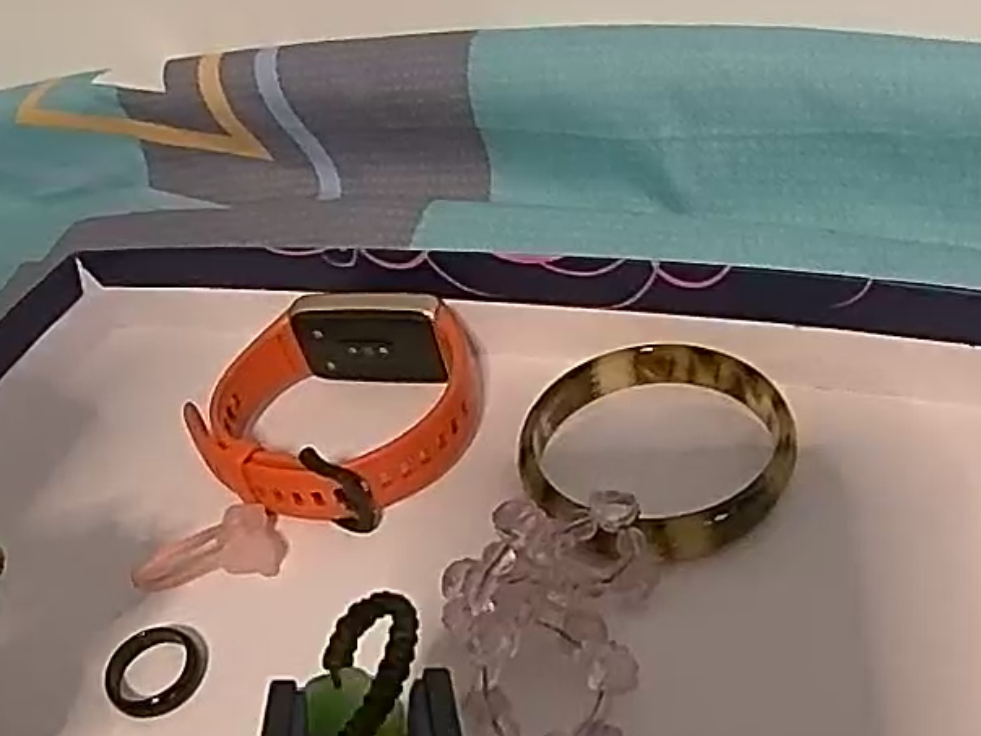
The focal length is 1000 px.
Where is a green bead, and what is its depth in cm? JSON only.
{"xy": [330, 701], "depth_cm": 12.3}
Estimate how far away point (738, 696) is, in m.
0.17
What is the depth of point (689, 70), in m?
0.28
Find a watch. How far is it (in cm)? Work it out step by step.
Position in the image: (330, 333)
Edges: (247, 501), (451, 310)
Apparent size = sqrt((451 - 247)^2 + (501 - 310)^2) = 279 px
Actual size ≈ 6.7 cm
Distance from the camera = focal length * actual size / apparent size = 1000 * 6.7 / 279 = 24.0 cm
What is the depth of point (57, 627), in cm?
22.9
